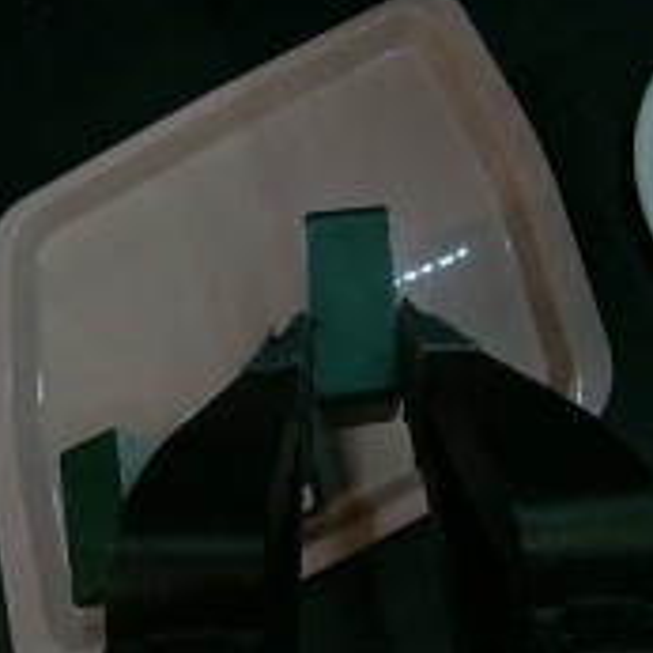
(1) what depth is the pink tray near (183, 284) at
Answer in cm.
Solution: 24.5 cm.
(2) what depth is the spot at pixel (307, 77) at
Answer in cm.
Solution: 25.4 cm.
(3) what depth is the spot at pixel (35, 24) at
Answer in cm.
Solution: 30.8 cm.
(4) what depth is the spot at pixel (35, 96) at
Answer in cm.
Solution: 29.4 cm.
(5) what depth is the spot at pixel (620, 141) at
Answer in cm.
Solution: 22.9 cm.
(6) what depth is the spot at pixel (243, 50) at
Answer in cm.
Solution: 27.6 cm.
